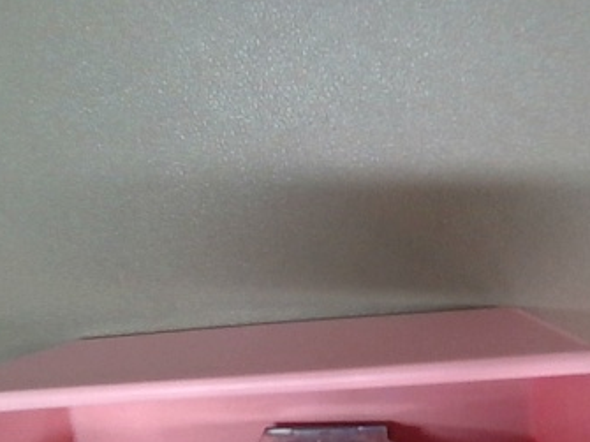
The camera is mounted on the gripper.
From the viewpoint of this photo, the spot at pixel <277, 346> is 148mm away.
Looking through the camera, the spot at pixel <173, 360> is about 143mm away.
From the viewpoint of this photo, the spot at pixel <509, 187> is 171mm away.
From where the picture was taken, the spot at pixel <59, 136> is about 187mm away.
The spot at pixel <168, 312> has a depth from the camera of 187mm.
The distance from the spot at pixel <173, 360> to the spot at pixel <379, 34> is 93mm.
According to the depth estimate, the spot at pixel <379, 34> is 173mm from the camera.
